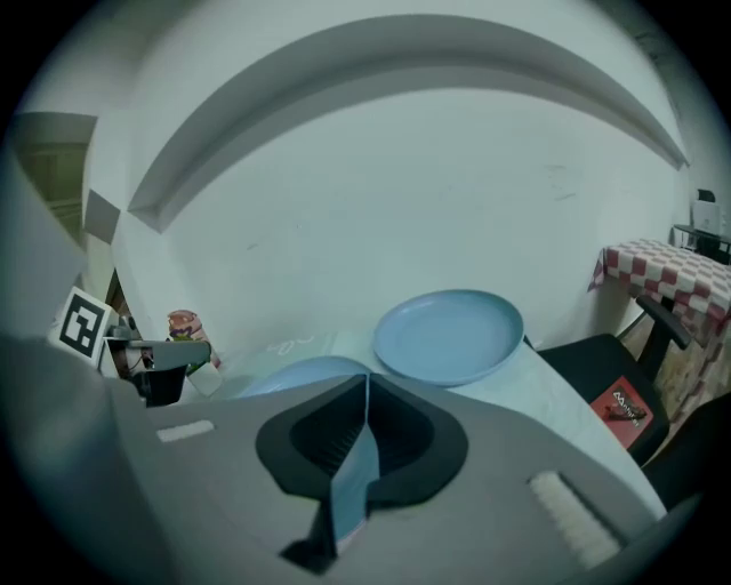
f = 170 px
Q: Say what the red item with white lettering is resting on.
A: The red item is resting on the seat of a black chair.
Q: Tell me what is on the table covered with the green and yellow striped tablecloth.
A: The tablecloth in view is checkered in red and white, not striped in green and yellow.
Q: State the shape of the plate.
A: Round
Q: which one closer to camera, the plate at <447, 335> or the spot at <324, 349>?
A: plate at <447, 335>
